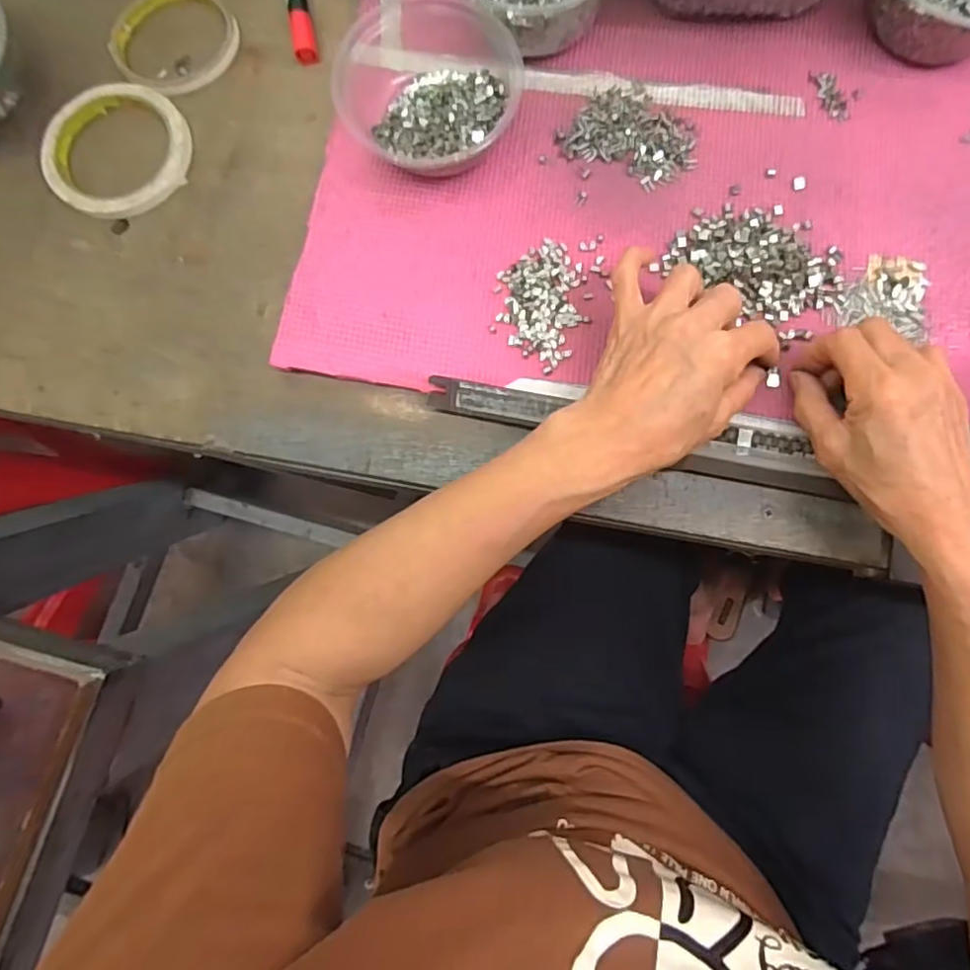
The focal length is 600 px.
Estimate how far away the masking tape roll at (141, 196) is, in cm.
41.6
